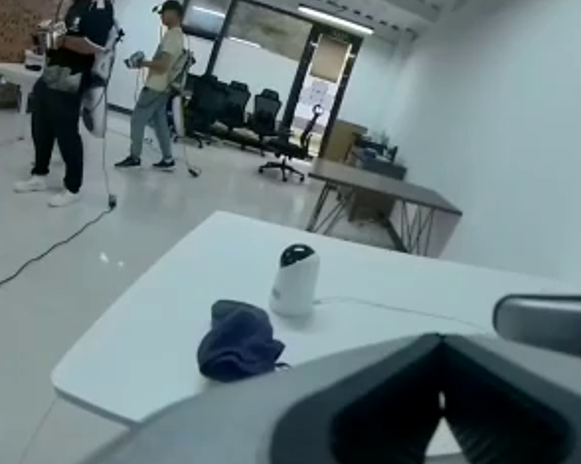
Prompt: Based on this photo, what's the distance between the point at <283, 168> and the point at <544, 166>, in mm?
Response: ~3623 mm.

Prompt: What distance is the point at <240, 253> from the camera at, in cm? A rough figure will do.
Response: ~69 cm.

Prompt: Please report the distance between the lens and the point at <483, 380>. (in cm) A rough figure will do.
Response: ~7 cm.

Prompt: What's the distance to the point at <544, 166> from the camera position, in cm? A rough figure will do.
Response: ~101 cm.

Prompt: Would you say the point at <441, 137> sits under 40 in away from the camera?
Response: No.

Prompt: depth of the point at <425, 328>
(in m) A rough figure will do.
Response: ~0.52 m.

